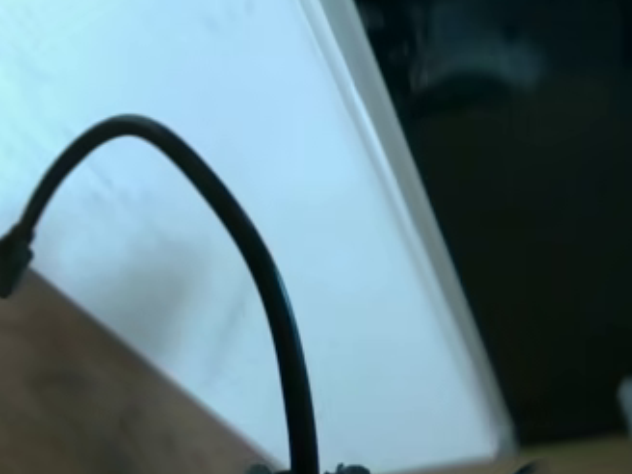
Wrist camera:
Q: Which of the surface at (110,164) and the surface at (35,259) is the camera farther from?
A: the surface at (35,259)
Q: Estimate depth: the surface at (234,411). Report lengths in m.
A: approx. 0.893 metres
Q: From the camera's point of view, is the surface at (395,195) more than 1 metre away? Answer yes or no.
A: no
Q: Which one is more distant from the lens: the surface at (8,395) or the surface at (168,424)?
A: the surface at (168,424)
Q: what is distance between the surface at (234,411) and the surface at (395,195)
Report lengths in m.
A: approx. 0.469 metres
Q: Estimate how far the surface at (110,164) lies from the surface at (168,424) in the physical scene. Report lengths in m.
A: approx. 0.389 metres
